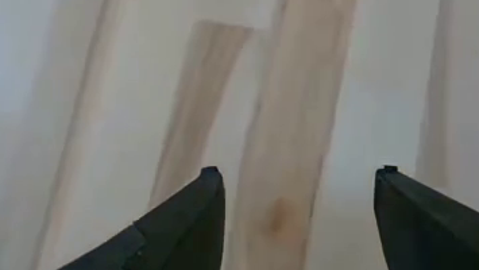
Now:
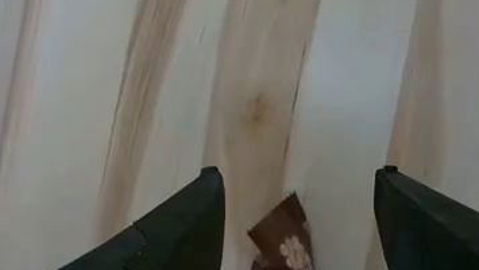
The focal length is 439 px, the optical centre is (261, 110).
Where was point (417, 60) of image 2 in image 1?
[425, 172]
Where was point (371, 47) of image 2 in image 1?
[382, 161]
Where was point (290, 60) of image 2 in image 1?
[307, 171]
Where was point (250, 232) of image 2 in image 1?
out of view
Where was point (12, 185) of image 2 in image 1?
out of view
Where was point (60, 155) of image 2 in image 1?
hidden
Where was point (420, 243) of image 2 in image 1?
on the gripper
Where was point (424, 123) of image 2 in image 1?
hidden
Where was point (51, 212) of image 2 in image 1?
out of view
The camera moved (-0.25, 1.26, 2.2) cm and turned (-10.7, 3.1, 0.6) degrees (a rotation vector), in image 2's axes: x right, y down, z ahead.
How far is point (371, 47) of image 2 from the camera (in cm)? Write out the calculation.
Same point in image 1: (382, 161)
Lens distortion: small
With the camera's turn undone = (382, 161) rotated by (10.7, -3.1, -0.6) degrees = (356, 77)
Parallax in y = 77 - 47 = 30 px
Pixels from centre = 77 - 110 = -33 px
Depth = (focal length * move down - pixels from centre * move ahead) / parallax = (439 * 1.26 - (-33) * 2.2) / 30 = (553.14 - (-72.6)) / 30 = 625.74 / 30 = 20.9 cm
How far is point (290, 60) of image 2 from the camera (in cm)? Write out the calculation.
Same point in image 1: (307, 171)
Lens distortion: small
With the camera's turn undone = (307, 171) rotated by (10.7, -3.1, -0.6) degrees = (283, 88)
Parallax in y = 88 - 60 = 28 px
Pixels from centre = 88 - 110 = -22 px
Depth = (focal length * move down - pixels from centre * move ahead) / parallax = (439 * 1.26 - (-22) * 2.2) / 28 = (553.14 - (-48.4)) / 28 = 601.54 / 28 = 21.5 cm
